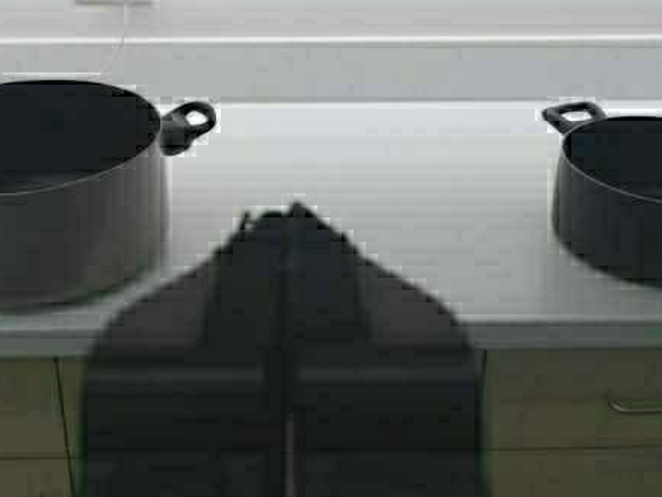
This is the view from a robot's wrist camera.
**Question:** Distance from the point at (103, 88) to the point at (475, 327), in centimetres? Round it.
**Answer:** 44 centimetres.

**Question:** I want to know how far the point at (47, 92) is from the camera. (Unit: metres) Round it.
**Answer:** 0.96 metres.

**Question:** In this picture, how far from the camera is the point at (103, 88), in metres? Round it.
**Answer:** 0.97 metres.

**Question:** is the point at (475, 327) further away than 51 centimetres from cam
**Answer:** Yep.

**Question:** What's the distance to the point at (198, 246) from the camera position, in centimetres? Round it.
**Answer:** 96 centimetres.

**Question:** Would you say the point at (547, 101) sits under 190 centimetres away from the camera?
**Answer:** Yep.

